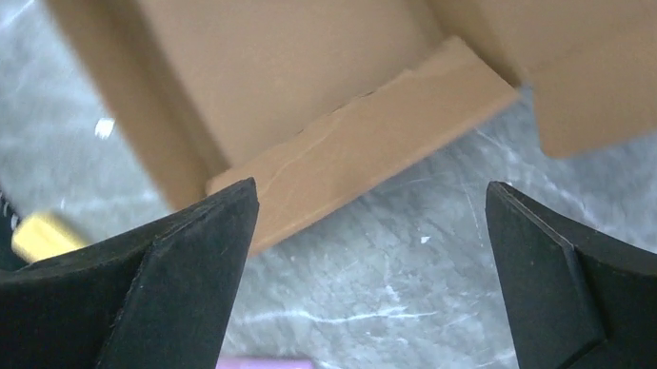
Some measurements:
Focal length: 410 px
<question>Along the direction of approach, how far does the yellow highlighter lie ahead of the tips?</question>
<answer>Around 31 mm forward.</answer>
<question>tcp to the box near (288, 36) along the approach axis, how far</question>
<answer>The box near (288, 36): 141 mm.</answer>
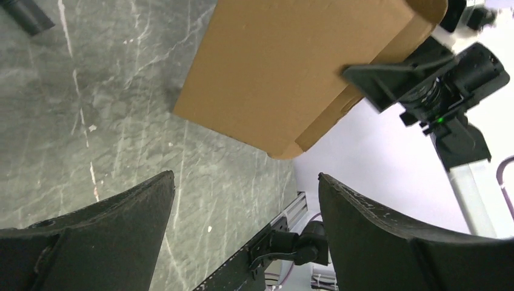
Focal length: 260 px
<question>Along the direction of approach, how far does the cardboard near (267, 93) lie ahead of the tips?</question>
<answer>Around 175 mm forward.</answer>
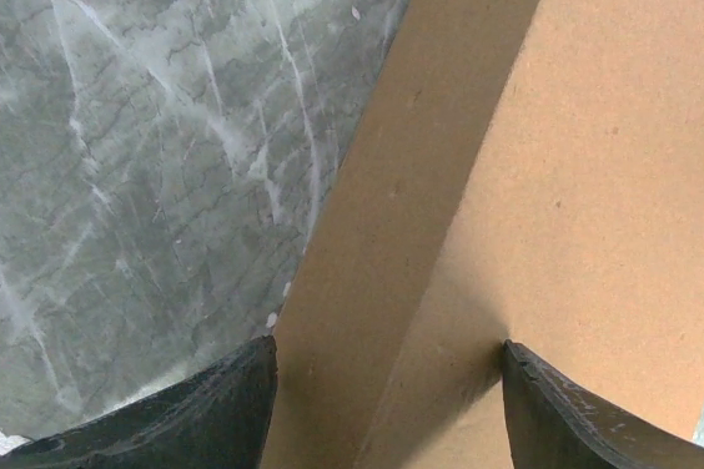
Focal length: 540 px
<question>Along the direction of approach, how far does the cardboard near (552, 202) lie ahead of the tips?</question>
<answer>Around 28 mm forward.</answer>
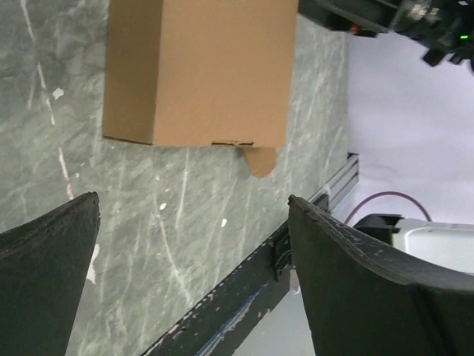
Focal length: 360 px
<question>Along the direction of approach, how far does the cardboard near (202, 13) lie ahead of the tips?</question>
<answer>Around 160 mm forward.</answer>
